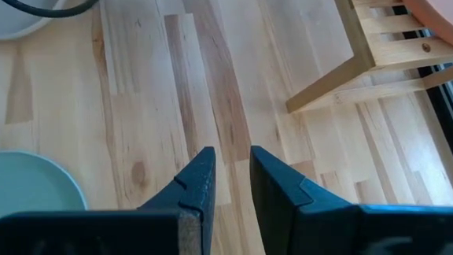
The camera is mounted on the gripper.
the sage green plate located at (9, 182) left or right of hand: Left.
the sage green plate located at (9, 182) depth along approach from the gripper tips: 14.9 cm.
